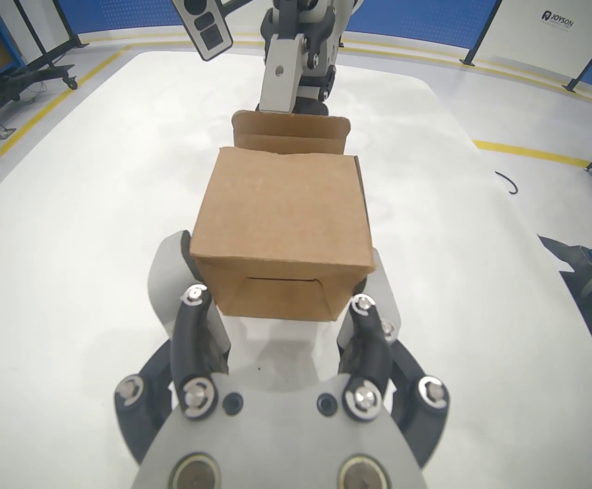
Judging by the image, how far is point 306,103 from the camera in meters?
0.179

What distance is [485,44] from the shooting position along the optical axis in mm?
2111

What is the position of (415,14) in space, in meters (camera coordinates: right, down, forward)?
(1.340, -2.371, 2.010)

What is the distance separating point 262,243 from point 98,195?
0.711ft

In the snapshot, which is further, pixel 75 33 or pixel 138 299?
pixel 75 33

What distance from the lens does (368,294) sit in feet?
0.300

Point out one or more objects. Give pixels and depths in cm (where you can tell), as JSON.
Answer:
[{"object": "yellow floor lines", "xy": [532, 154]}, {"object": "brown cardboard carton", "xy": [282, 209], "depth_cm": 10.6}]

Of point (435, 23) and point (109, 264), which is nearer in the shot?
point (109, 264)

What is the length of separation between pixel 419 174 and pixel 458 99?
2.251m

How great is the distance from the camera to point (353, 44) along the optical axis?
228.4 centimetres

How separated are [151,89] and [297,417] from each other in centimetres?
45.7

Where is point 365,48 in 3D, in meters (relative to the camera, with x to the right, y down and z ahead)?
(0.894, -2.152, 2.259)

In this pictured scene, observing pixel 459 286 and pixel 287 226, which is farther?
pixel 459 286

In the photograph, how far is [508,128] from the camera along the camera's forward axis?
1522 millimetres

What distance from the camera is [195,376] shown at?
0.063 meters

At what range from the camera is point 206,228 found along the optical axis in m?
0.099

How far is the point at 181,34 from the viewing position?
223.7 centimetres

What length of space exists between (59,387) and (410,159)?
1.308 feet
